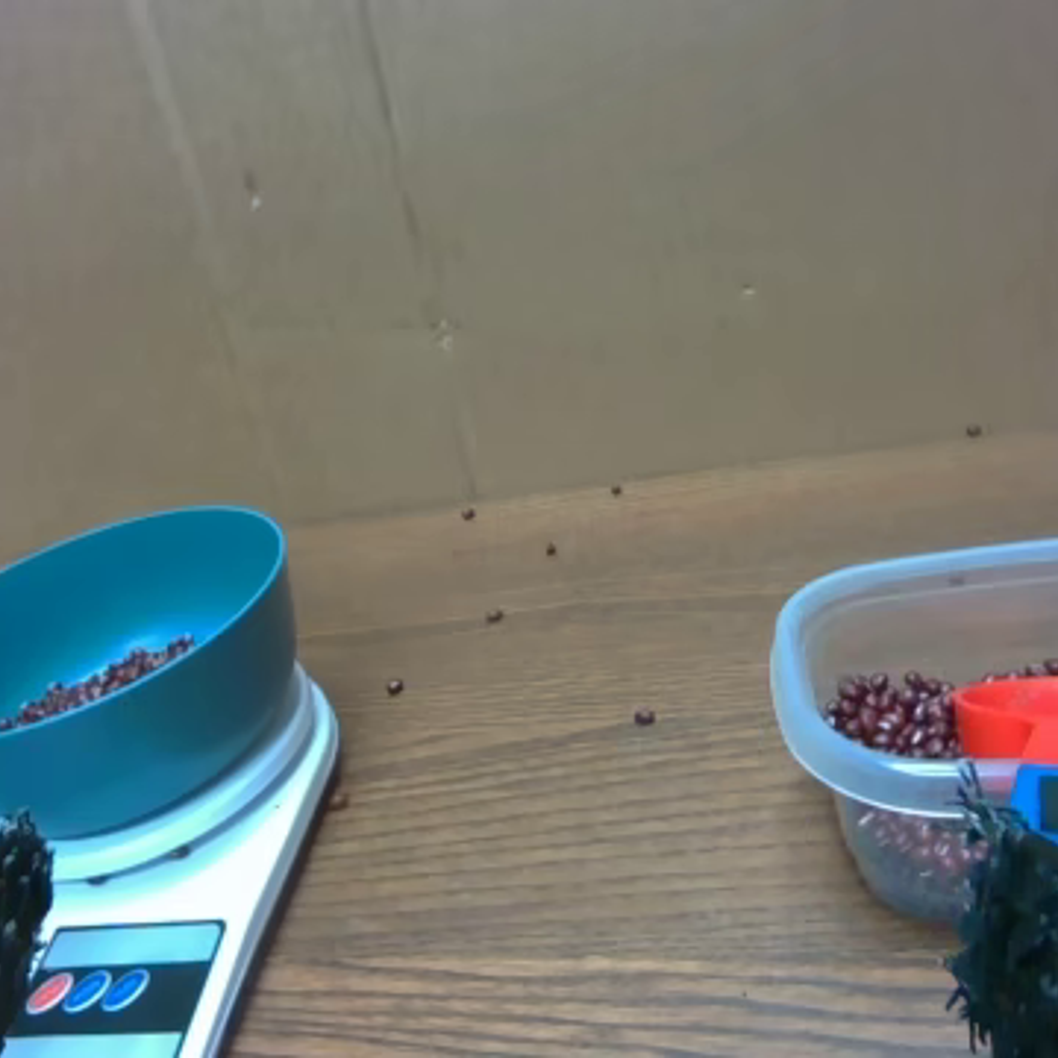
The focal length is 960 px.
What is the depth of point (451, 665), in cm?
47.3
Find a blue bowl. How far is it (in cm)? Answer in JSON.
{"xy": [174, 574], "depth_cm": 45.4}
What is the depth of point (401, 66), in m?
0.54
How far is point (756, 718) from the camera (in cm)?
39.0
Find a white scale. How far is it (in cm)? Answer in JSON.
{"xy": [174, 883], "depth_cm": 34.1}
